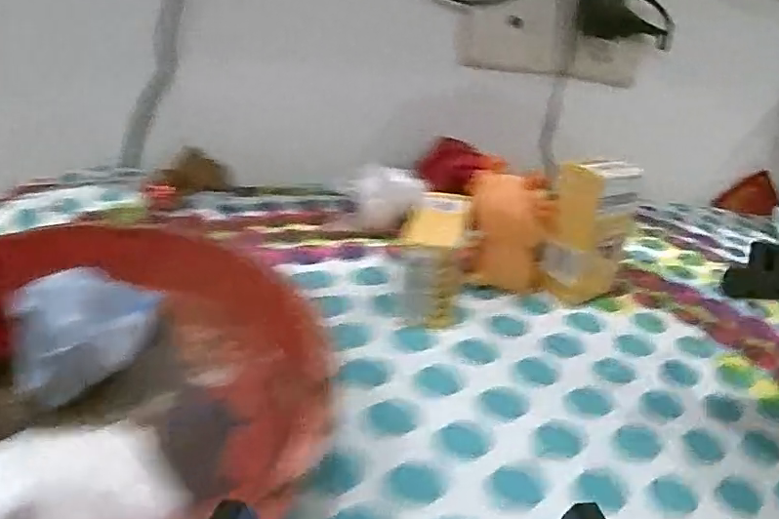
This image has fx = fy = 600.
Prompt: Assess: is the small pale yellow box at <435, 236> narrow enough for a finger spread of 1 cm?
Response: nope

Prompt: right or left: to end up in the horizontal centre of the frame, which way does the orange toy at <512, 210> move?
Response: left

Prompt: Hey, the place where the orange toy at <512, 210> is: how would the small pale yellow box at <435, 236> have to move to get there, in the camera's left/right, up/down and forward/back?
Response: 4.7 cm to the right, 2.2 cm up and 3.0 cm forward

